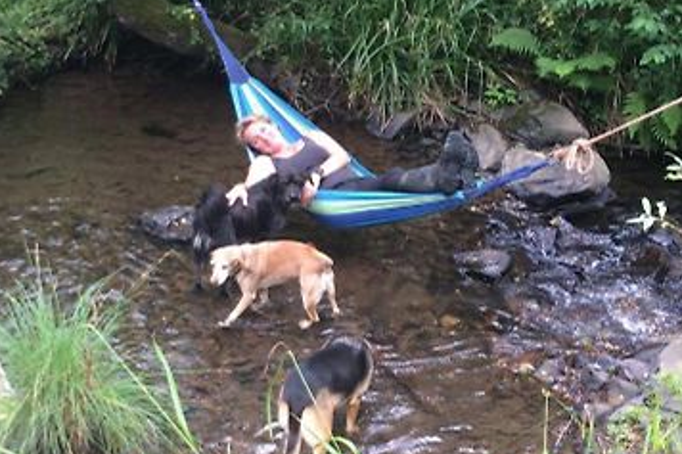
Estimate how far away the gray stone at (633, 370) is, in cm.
414.6
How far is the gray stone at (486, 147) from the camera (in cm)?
650.0
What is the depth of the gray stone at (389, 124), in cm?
677.3
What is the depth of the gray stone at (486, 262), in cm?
514.5
